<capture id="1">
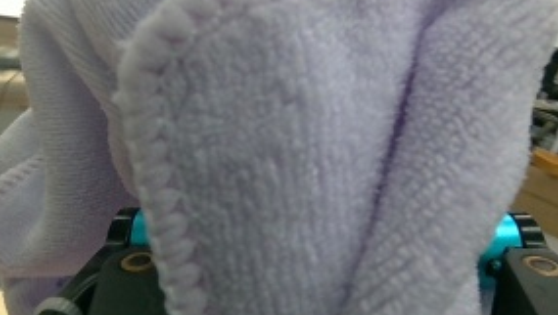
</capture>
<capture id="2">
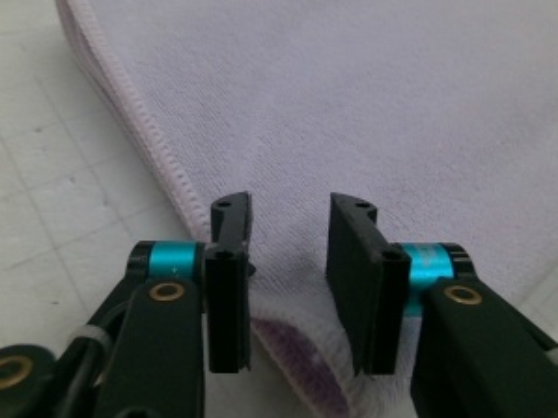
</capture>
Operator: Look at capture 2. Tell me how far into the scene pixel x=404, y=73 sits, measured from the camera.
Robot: 0.19 m
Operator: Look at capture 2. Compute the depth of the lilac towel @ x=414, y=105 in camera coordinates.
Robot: 0.18 m
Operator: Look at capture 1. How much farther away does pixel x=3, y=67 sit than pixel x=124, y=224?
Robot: 1.39 m
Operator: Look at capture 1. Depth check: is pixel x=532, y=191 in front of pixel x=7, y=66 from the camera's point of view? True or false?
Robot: False
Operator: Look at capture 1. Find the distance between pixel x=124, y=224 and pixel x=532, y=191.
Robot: 3.04 m
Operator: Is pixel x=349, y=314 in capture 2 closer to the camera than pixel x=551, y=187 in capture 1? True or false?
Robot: True
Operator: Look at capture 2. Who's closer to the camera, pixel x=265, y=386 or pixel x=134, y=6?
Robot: Pixel x=265, y=386
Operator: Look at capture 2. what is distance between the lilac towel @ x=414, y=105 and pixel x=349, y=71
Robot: 0.03 m
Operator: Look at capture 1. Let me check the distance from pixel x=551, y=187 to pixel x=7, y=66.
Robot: 2.87 m
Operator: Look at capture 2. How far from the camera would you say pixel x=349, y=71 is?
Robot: 0.18 m
